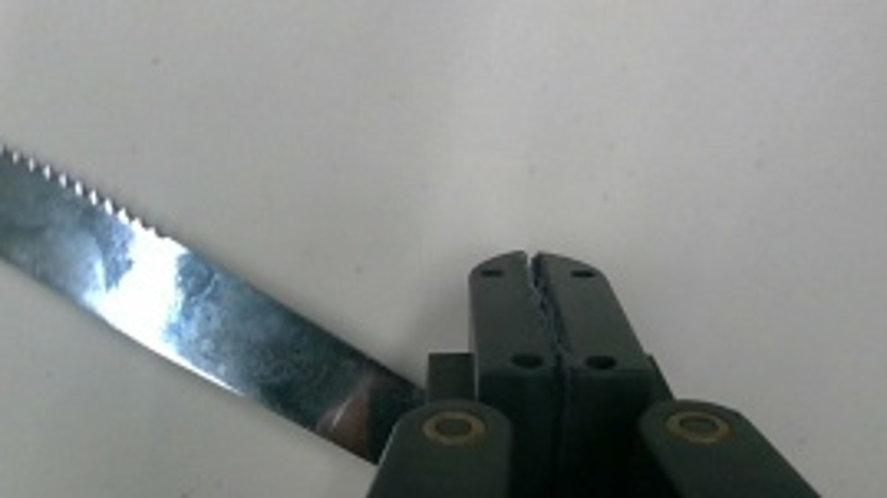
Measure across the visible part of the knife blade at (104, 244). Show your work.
Real size ≈ 1.5 cm
Edges: (72, 299), (125, 212)
Size in pixels = √((125 − 72)² + (299 − 212)²) = 102 px
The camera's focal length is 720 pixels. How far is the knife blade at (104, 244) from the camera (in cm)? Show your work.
Depth = focal length × real size ÷ size in pixels = 720 × 1.5 ÷ 102 = 10.6 cm
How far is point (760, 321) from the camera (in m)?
0.112
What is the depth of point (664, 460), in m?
0.070
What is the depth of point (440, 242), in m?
0.109
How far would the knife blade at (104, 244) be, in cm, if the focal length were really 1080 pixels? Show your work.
Depth = focal length × real size ÷ size in pixels = 1080 × 1.5 ÷ 102 = 15.9 cm
